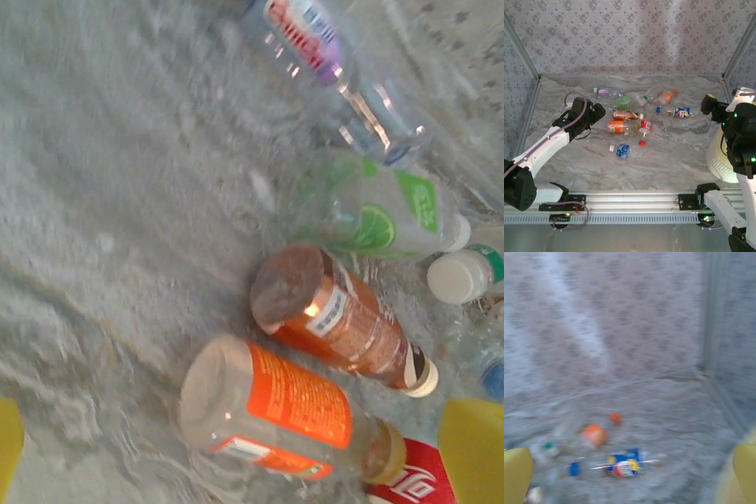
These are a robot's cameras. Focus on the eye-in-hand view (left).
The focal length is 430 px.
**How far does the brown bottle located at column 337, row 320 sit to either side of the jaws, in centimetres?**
Best guess: 5.9 centimetres right.

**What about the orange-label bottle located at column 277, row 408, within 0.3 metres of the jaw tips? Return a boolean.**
True

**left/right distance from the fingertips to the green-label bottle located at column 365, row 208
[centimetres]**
It's 8.2 centimetres right.

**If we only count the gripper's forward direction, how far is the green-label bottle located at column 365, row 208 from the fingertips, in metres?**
0.176 metres.

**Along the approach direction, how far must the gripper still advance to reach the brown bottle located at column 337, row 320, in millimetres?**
Around 126 millimetres to go.

